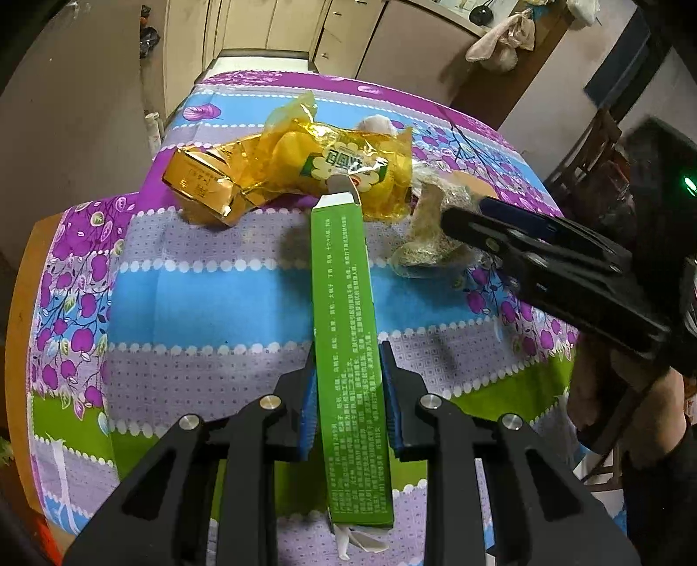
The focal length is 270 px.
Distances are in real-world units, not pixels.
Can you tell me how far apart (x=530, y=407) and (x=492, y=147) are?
0.42 metres

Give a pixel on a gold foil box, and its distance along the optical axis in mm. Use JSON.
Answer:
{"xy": [205, 186], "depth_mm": 131}

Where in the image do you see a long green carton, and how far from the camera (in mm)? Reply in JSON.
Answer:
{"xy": [349, 349], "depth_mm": 95}

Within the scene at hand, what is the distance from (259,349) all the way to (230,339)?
0.054 feet

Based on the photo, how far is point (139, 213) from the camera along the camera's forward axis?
14.0 centimetres

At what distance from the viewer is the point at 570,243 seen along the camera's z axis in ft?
0.43

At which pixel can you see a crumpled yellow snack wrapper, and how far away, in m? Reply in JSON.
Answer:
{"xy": [332, 169], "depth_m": 0.136}

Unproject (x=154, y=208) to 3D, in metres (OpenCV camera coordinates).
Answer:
(-0.134, -0.052, 0.145)

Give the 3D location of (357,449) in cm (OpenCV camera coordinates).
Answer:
(0.3, 5.9, 8.2)

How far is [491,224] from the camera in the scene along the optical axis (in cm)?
12.4

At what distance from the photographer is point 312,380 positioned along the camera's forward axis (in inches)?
3.50

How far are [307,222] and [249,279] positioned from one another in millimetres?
57

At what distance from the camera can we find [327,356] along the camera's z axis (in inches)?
3.74

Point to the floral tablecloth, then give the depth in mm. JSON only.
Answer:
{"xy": [196, 296], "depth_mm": 131}

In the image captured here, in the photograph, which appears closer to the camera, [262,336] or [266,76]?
[262,336]

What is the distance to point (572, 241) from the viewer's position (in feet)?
0.43

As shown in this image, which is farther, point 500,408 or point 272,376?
point 500,408

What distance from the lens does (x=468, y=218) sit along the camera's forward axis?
13.3 centimetres

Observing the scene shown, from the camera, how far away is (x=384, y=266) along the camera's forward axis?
177mm

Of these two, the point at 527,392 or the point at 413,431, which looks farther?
the point at 527,392

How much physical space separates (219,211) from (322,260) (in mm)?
73
